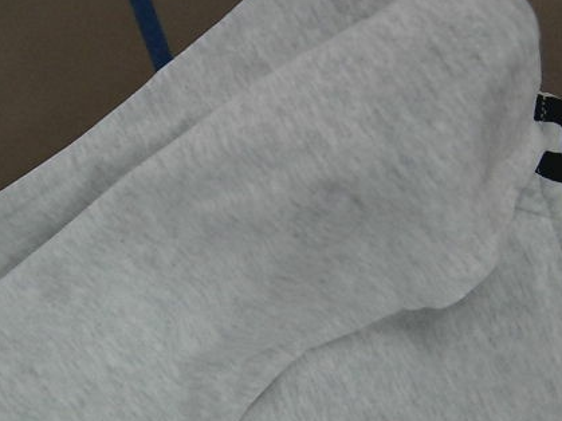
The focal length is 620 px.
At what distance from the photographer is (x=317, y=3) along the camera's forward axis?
24.7 cm

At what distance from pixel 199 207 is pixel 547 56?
153mm

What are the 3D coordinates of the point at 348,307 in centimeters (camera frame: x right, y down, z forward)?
(2.6, 3.8, 24.9)

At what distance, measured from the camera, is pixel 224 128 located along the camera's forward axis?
234 mm

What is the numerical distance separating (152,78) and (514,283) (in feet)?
0.555

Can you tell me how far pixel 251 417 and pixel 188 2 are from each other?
188 millimetres

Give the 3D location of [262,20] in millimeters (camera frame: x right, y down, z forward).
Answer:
(-8, -78, 252)

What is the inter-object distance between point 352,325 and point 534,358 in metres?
0.074

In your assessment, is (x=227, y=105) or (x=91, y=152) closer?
(x=227, y=105)

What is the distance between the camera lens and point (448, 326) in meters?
0.260

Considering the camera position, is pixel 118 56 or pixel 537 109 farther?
pixel 118 56

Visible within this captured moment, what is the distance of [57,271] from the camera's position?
272mm

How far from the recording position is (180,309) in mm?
264

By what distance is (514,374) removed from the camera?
0.260 metres

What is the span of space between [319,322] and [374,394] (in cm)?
4.3

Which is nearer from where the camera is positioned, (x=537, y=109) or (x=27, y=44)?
(x=537, y=109)

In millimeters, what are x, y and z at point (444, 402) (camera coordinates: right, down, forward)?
(68, 80, 267)

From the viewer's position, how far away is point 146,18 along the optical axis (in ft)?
0.899

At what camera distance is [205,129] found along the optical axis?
0.784 feet

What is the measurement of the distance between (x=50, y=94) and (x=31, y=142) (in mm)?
25

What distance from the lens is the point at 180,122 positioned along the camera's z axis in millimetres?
257
